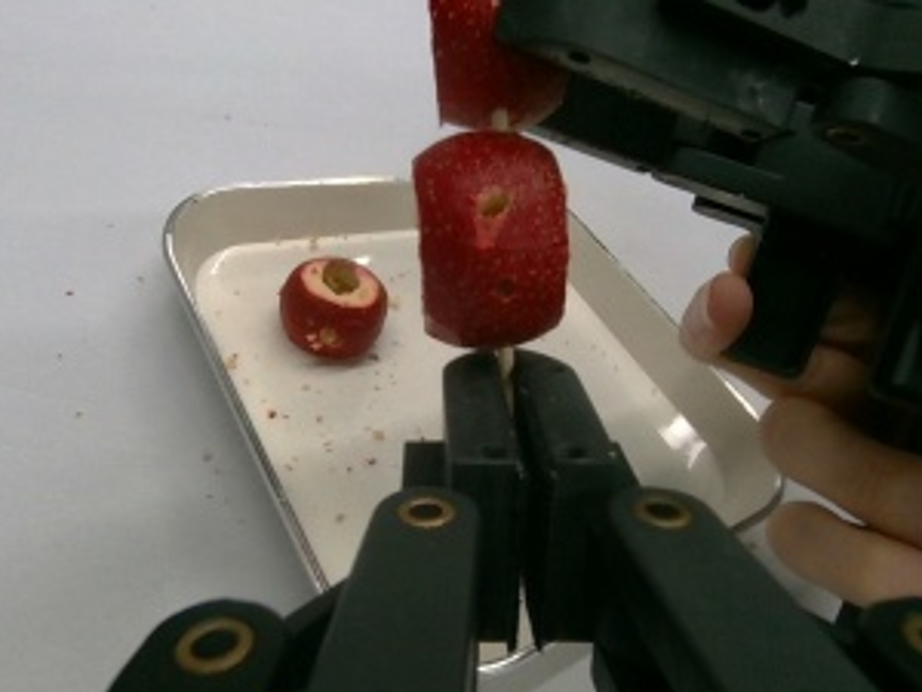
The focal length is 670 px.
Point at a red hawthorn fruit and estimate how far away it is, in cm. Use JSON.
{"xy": [490, 186], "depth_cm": 8.2}
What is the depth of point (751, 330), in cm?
13.5
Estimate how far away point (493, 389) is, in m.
0.091
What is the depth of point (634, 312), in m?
0.232
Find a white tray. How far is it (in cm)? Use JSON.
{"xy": [330, 416], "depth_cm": 17.2}
